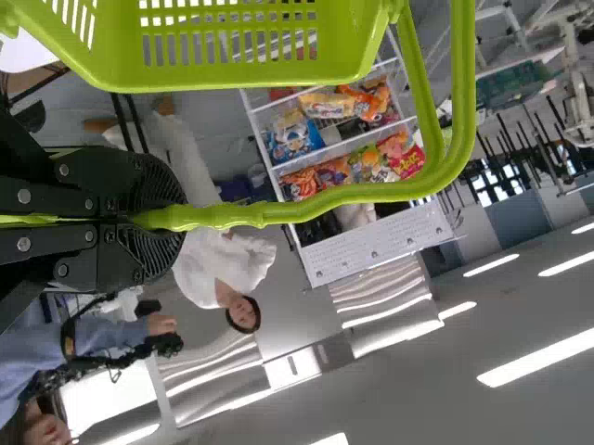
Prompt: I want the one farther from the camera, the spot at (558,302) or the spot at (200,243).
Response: The spot at (558,302)

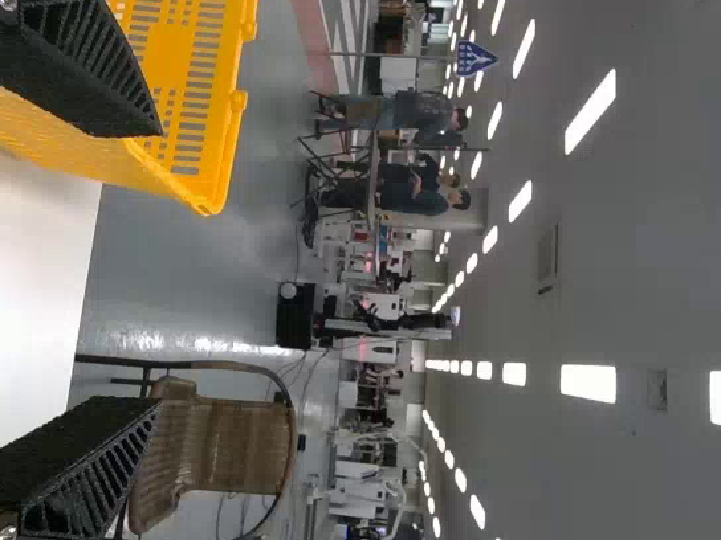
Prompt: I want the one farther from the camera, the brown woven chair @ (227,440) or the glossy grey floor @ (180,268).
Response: The glossy grey floor

